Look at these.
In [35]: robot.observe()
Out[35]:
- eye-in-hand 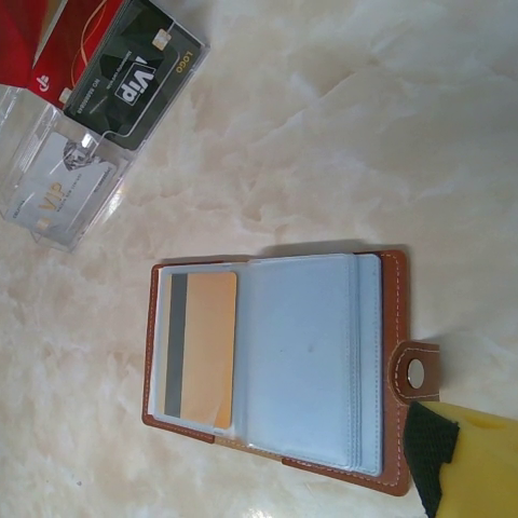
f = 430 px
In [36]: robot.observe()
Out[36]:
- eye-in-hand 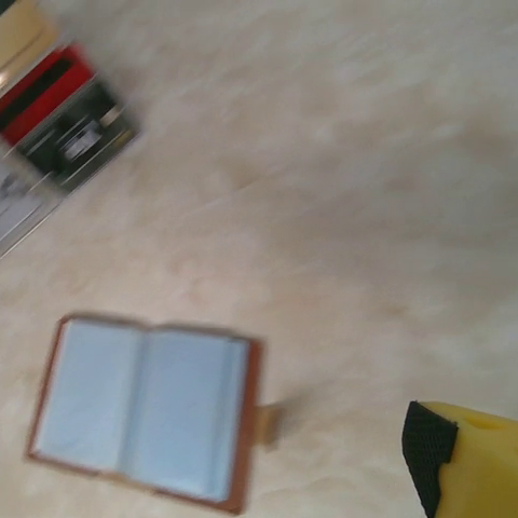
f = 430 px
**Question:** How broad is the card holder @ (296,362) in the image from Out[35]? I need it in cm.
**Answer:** 10cm

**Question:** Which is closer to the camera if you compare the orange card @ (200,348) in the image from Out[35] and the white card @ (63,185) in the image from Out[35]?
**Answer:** The orange card

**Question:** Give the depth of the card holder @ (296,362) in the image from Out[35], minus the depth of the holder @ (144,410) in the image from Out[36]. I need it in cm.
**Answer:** -8cm

